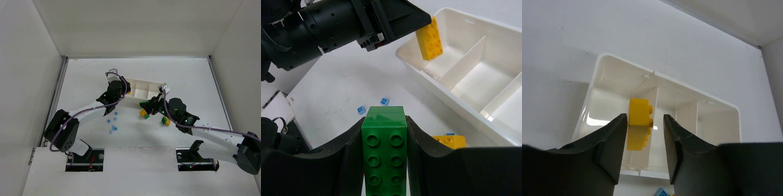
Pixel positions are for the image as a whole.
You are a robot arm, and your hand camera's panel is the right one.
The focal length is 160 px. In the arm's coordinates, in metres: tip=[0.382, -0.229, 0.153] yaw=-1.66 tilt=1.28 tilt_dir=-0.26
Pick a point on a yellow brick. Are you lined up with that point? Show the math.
Yellow brick: at (639, 119)
Where the gripper would land if it went straight down: (647, 117)
Gap right in the picture ≈ -0.012 m
Gap up in the picture ≈ -0.004 m
Picture right, in the arm's axes = (cos(yaw), sin(yaw)) = (cos(-1.66), sin(-1.66)) = (-0.089, -0.996)
Picture up, in the arm's axes = (-sin(yaw), cos(yaw)) = (0.996, -0.089)
Move = gap right × picture right + gap up × picture up = -0.012 × (-0.089, -0.996) + (-0.004) × (0.996, -0.089) = (-0.003, 0.012) m
Goal = tip + move = (0.382, -0.229) + (-0.003, 0.012) = (0.379, -0.217) m
Distance to move = √((-0.003)² + 0.012²) = 0.012 m
Lined up (within 0.02 m)? 0.012 < 0.02, so yes
